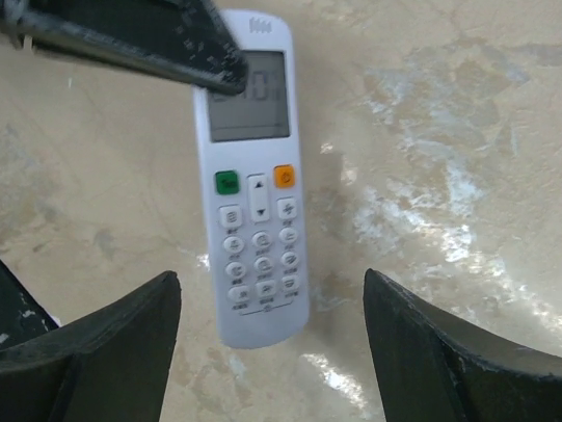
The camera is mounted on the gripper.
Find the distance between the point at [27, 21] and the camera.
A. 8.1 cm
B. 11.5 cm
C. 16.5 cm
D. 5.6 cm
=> B
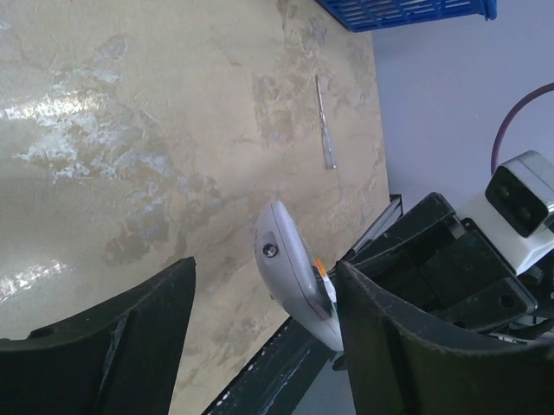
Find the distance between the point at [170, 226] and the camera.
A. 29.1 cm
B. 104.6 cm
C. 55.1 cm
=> A
